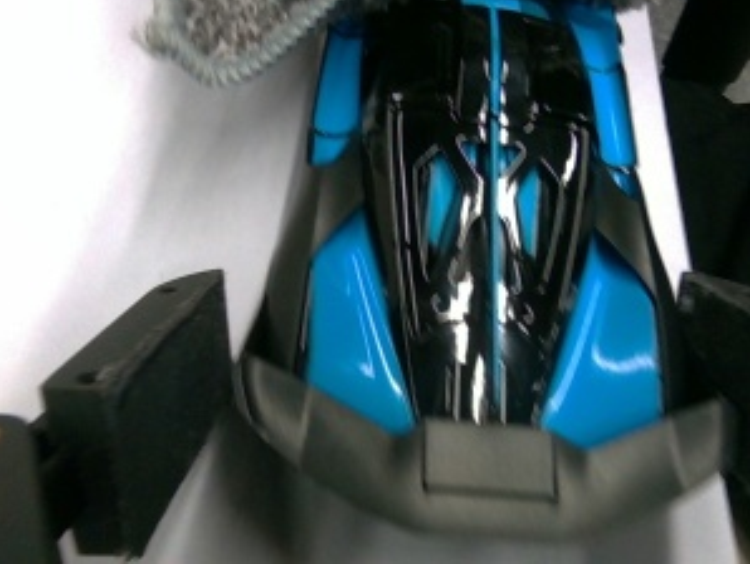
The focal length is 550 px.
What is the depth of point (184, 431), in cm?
7.4
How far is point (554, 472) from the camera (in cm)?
6.1
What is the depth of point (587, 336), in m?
0.073
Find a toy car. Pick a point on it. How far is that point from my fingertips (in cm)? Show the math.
Where the fingertips would meet: pixel (446, 298), depth ≈ 11.4 cm
Toy car: pixel (454, 378), depth ≈ 6.8 cm
Forward = object depth − fingertip depth = 6.8 − 11.4 = -4.6 cm
Right of the fingertips ≈ -0.3 cm
Down from the fingertips ≈ 0.7 cm
Distance = √(forward² + right² + down²) = √((-4.6)² + (-0.3)² + 0.7²) = 4.7 cm
